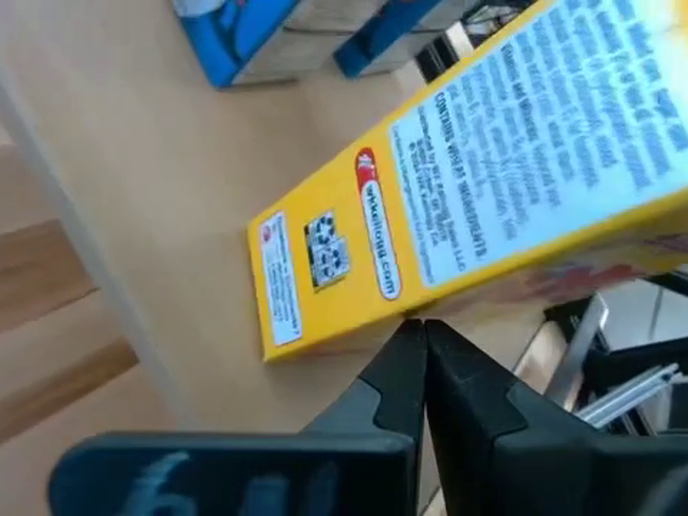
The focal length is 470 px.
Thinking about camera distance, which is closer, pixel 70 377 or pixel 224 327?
pixel 224 327

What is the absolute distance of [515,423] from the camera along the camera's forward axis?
2.31 inches

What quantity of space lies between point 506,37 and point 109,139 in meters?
0.10

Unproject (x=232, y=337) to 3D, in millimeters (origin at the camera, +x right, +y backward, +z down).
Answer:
(-31, -135, 23)

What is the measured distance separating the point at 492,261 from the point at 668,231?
31mm

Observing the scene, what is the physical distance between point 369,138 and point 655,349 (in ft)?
1.85

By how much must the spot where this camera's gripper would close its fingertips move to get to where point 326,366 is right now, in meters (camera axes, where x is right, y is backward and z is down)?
(-0.026, -0.044, 0.015)

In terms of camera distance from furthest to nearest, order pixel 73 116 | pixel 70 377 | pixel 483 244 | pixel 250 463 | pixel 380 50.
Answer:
pixel 70 377 → pixel 380 50 → pixel 73 116 → pixel 483 244 → pixel 250 463

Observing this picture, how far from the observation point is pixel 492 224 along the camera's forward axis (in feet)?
0.29

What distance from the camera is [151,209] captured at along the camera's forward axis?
13.3 cm

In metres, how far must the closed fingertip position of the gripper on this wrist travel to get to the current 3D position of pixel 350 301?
0.02

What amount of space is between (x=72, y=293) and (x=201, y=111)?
15.0 cm

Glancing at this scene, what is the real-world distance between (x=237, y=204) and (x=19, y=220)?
0.16m

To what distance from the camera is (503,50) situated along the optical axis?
8.8 cm

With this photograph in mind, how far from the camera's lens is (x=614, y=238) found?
3.03 inches

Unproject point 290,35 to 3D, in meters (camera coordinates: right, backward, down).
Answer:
(-0.016, -0.143, -0.068)

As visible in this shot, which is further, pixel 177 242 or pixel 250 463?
pixel 177 242

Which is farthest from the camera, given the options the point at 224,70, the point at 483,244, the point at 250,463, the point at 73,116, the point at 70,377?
the point at 70,377

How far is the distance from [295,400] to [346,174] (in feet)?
0.23

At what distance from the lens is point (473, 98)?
9.2cm

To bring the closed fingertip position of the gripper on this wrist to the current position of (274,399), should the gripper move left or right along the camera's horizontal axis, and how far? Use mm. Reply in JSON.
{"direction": "left", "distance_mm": 40}

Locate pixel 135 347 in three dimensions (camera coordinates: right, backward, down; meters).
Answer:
(-0.053, -0.123, 0.023)

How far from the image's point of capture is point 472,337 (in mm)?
206

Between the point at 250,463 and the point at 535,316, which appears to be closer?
the point at 250,463

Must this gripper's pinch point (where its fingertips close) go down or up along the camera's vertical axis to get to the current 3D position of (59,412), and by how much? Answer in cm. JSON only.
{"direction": "down", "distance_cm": 5.3}

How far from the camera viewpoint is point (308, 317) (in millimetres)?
122

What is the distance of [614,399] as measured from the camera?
0.51 m
